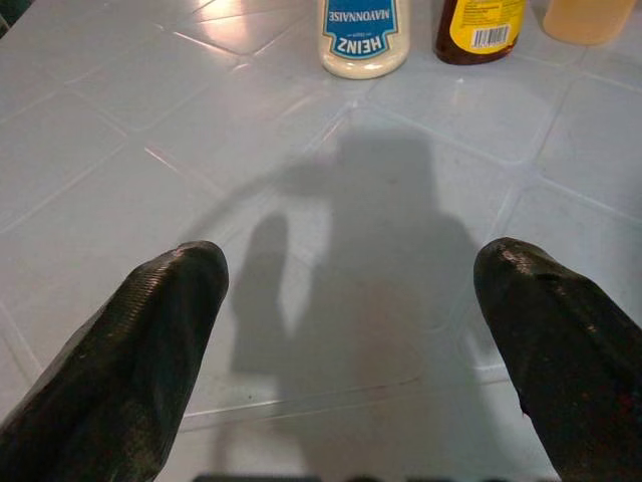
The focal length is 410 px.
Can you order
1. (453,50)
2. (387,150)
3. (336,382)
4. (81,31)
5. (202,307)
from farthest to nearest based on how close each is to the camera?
(81,31) > (453,50) > (387,150) > (336,382) > (202,307)

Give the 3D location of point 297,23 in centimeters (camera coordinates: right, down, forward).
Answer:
(-2.3, -17.7, 33.1)

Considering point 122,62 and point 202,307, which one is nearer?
point 202,307

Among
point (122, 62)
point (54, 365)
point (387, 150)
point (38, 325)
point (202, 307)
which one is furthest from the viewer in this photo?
point (122, 62)

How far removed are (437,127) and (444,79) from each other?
5.0cm

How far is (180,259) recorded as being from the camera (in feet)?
0.27

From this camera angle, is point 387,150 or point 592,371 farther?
point 387,150

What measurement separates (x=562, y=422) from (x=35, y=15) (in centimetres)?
55.3

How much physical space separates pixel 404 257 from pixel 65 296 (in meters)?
0.14

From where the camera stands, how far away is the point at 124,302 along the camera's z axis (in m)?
0.07

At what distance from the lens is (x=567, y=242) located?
166mm

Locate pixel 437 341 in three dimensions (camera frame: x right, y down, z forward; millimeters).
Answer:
(39, 36, 143)

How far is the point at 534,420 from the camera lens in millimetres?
78

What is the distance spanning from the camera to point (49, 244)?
7.58 inches

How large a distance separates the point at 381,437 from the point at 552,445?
6.3 centimetres

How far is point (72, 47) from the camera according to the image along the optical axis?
1.152 feet

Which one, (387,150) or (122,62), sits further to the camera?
(122,62)

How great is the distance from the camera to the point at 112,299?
0.07 metres

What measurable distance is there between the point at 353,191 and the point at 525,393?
0.429ft

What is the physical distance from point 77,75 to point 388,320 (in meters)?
0.31

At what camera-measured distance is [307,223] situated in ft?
0.61

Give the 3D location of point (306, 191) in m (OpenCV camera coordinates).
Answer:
(-0.009, -0.024, 0.200)

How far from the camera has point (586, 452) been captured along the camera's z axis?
6.4 centimetres
